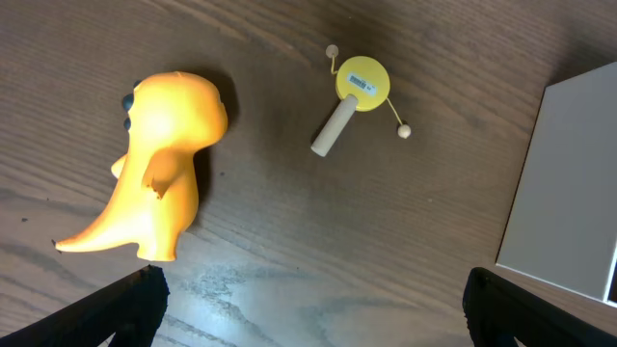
What planar move lines the claw up with the barcode label located at column 354, row 78, no forward motion, in cm?
Answer: right by 3.9 cm and up by 2.6 cm
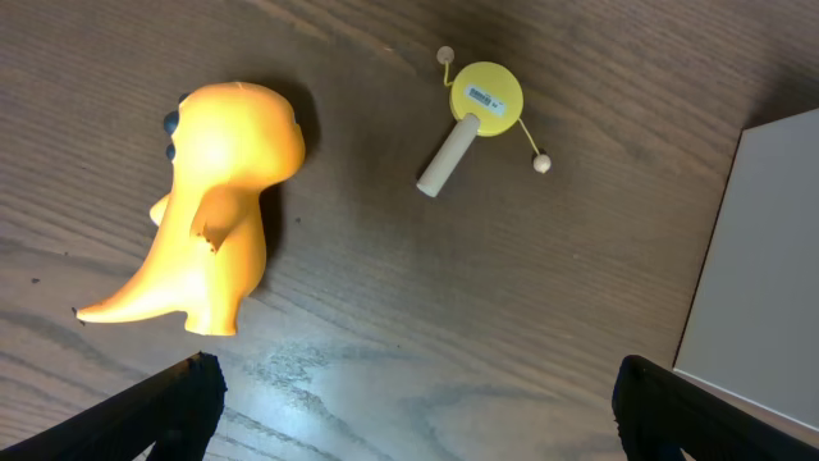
What planar move lines the claw up with the yellow dinosaur located at column 237, row 147, no forward motion, in cm?
Answer: left by 9.0 cm and up by 1.7 cm
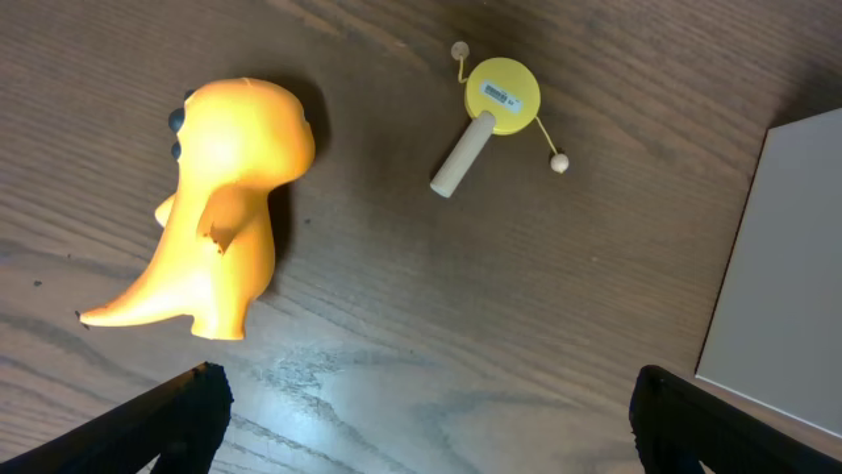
What planar move lines the claw up with the barcode label located at column 490, row 90, no forward motion, in cm?
Answer: right by 4.2 cm and up by 3.7 cm
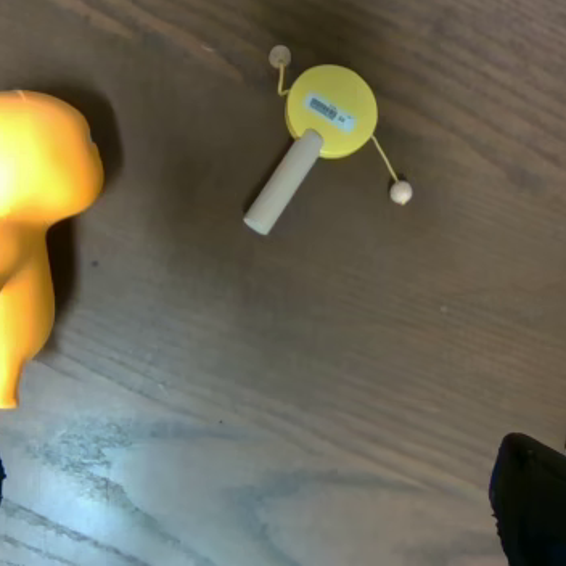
What planar move lines the claw up with the yellow dinosaur located at column 18, row 172, no forward motion, in cm?
Answer: left by 9.0 cm and up by 1.7 cm
